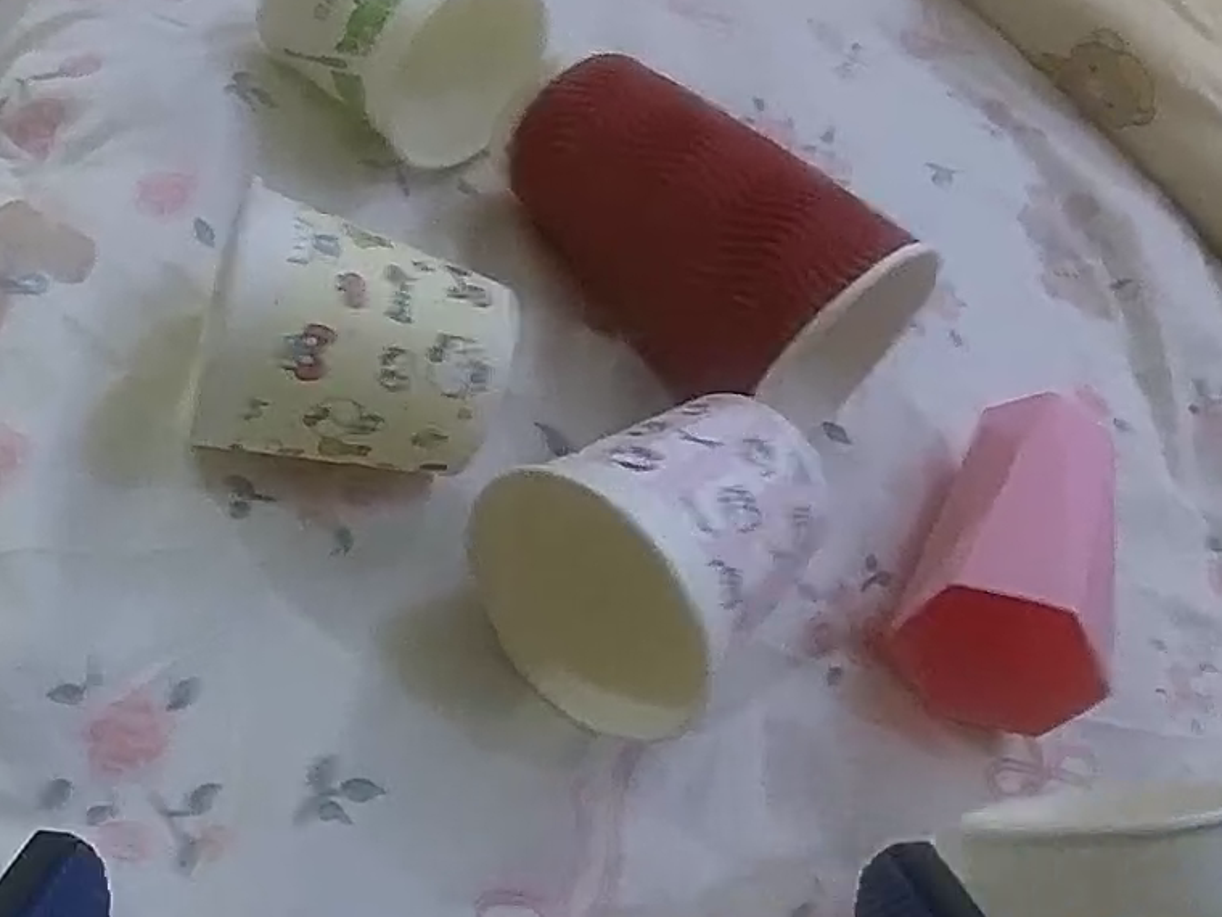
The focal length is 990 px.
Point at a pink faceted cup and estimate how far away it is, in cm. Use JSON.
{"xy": [1013, 568], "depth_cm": 23.8}
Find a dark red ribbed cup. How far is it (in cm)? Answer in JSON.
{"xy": [700, 238], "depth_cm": 25.2}
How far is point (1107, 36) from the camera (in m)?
0.394
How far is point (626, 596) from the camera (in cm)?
21.2
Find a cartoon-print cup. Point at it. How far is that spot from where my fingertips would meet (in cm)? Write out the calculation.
Where the fingertips would meet: at (477, 836), depth: about 13.1 cm
Cartoon-print cup: at (354, 351), depth: about 21.9 cm
Ahead = object depth - fingertip depth = 21.9 - 13.1 = 8.8 cm
Right of the fingertips: about -2.8 cm
Down from the fingertips: about -8.6 cm
Total distance = sqrt(ahead^2 + right^2 + down^2) = sqrt(8.8^2 + (-2.8)^2 + (-8.6)^2) = 12.6 cm
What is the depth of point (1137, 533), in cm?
32.8
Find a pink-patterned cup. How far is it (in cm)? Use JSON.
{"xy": [635, 560], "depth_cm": 20.3}
